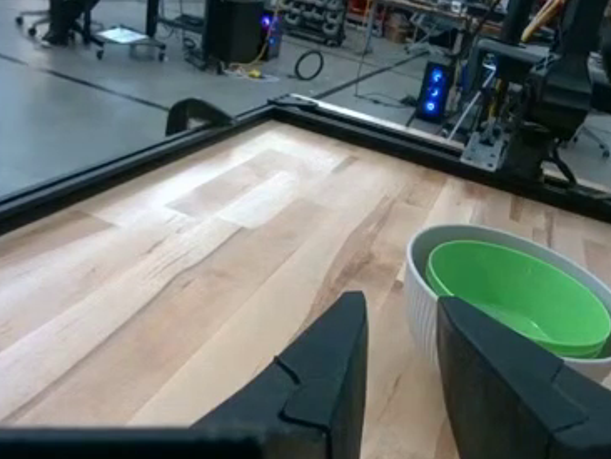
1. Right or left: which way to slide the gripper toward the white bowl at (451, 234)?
Right.
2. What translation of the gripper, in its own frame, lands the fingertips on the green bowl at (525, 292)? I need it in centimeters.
11.9cm right, 13.4cm down, 27.2cm forward.
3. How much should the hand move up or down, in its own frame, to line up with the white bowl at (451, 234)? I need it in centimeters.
9.3cm down.
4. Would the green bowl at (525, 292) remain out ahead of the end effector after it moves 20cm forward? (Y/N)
Y.
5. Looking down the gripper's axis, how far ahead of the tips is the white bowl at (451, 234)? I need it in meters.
0.288m.
